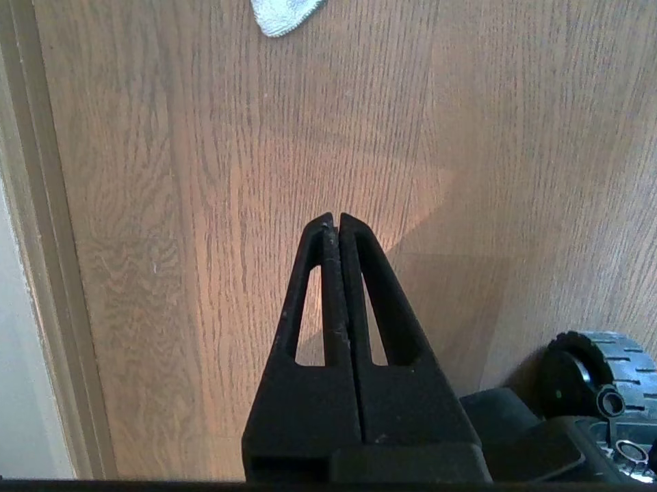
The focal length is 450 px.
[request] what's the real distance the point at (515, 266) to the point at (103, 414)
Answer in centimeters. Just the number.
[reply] 55.4
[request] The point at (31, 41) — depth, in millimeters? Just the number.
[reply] 387
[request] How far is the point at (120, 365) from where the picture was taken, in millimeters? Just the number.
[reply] 550
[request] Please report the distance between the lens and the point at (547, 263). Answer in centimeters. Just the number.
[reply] 53.0
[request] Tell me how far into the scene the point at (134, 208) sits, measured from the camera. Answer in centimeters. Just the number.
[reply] 47.0
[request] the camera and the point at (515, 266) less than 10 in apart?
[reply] No
